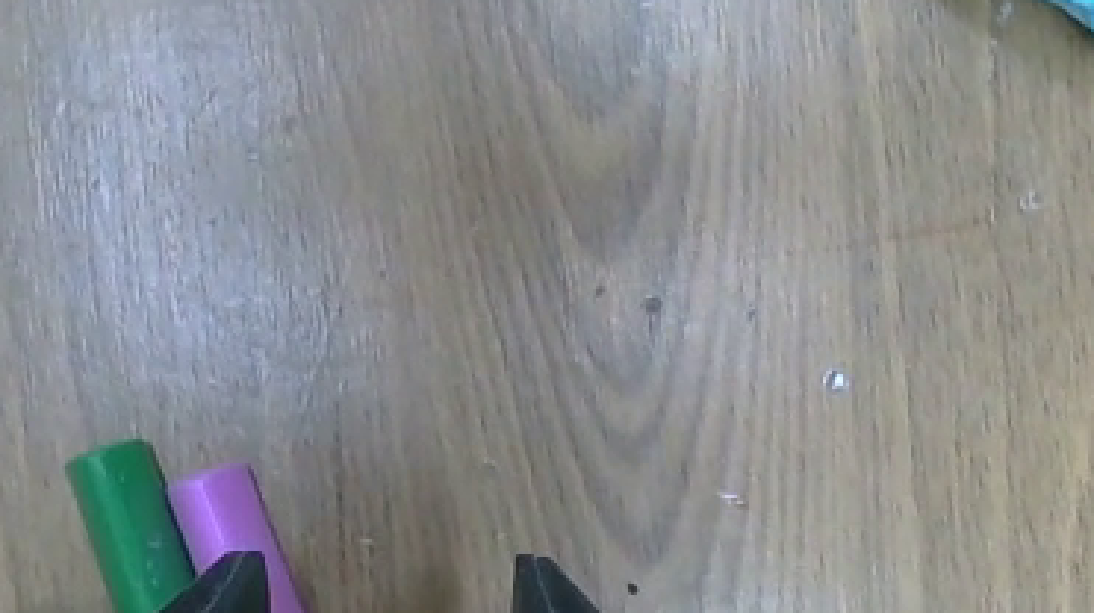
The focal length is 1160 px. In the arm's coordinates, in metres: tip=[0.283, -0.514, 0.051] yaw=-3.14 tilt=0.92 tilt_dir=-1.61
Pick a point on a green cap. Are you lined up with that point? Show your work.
Green cap: pixel (119, 481)
Spot straight below the gripper: (387, 567)
Error right in the picture ≈ -0.039 m
Error up in the picture ≈ 0.013 m
Picture right, in the arm's axes = (cos(yaw), sin(yaw)) = (cos(-3.14), sin(-3.14)) = (-1.000, -0.002)
Picture up, in the arm's axes = (-sin(yaw), cos(yaw)) = (0.002, -1.000)
Move = error right × picture right + error up × picture up = -0.039 × (-1.000, -0.002) + 0.013 × (0.002, -1.000) = (0.039, -0.013) m
New position = tip + move = (0.283, -0.514) + (0.039, -0.013) = (0.322, -0.527) m
Distance to move = √(0.039² + (-0.013)²) = 0.041 m
Lined up (within 0.02 m)? 0.041 ≥ 0.02, so no
